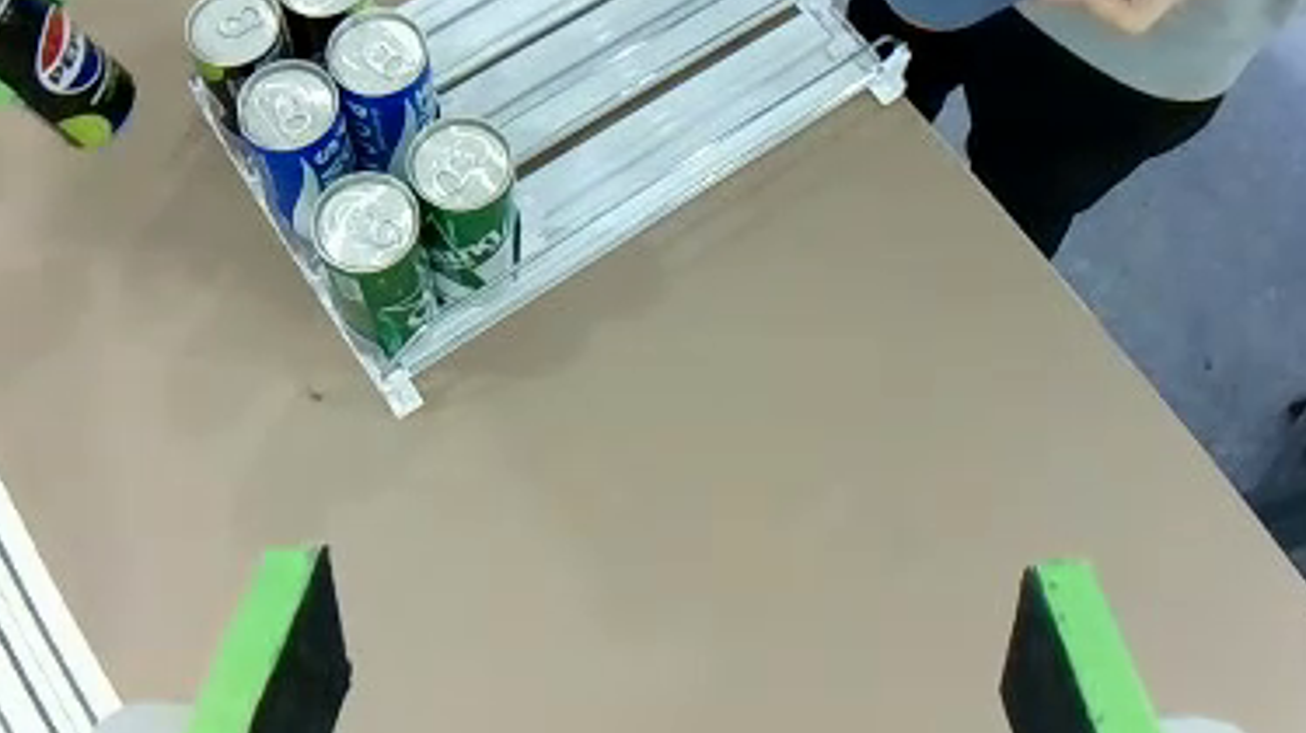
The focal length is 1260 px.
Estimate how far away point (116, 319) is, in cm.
69.5
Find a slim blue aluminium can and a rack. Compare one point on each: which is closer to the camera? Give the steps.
Slim blue aluminium can: pixel (288, 99), depth ≈ 60.0 cm
Rack: pixel (605, 1), depth ≈ 80.1 cm
Compare the depths: 60.0 < 80.1
Answer: slim blue aluminium can
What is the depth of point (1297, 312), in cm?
176.6
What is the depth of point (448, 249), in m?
0.629
